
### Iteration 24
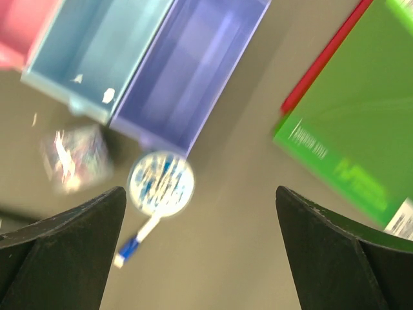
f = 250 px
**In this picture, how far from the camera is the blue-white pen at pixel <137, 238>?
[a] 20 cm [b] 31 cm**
[b] 31 cm


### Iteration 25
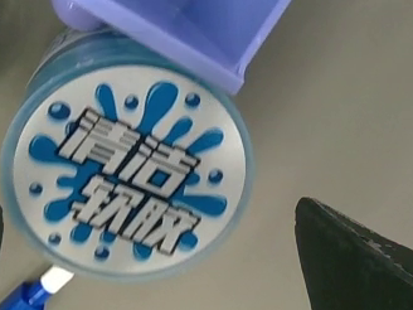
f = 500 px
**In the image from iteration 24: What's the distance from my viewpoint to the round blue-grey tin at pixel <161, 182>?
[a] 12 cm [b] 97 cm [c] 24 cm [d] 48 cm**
[c] 24 cm

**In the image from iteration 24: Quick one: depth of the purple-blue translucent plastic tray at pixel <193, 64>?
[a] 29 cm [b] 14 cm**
[a] 29 cm

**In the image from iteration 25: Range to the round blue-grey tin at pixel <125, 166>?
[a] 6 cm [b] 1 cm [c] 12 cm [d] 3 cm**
[c] 12 cm

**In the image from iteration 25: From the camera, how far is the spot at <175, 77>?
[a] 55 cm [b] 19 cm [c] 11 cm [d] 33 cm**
[c] 11 cm

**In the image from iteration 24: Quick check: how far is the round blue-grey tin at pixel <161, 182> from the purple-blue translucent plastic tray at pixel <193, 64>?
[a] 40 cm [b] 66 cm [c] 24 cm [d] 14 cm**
[d] 14 cm

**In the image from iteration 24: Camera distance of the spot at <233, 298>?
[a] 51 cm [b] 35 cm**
[b] 35 cm

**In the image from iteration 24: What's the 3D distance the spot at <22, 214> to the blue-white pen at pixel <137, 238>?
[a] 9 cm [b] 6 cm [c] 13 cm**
[c] 13 cm

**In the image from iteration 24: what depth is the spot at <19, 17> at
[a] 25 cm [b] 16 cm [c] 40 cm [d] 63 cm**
[a] 25 cm

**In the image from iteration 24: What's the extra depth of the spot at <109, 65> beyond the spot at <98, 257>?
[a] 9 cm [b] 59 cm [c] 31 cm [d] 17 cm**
[d] 17 cm

